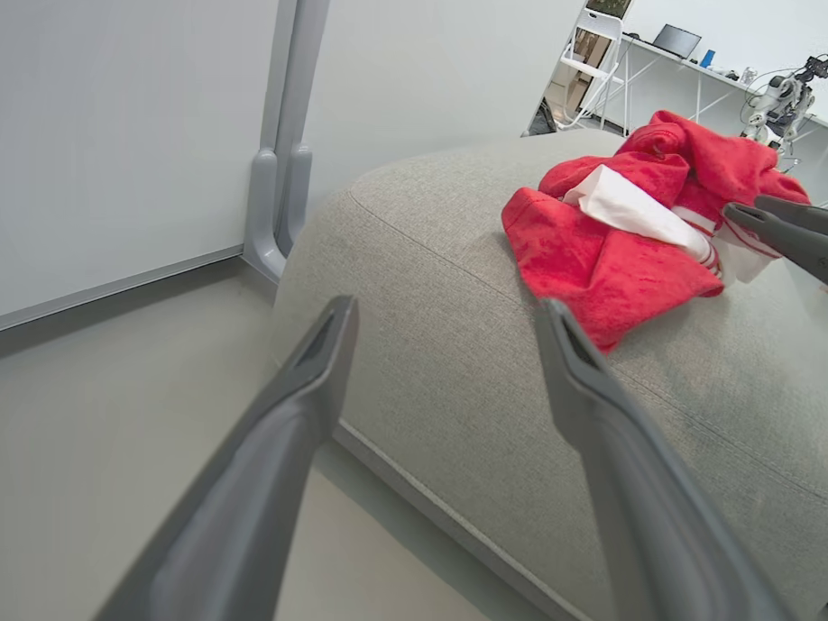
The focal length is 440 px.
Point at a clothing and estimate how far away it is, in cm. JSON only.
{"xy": [623, 277], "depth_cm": 30.6}
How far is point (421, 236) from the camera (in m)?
0.39
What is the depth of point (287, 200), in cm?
71.2
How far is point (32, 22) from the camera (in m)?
0.35
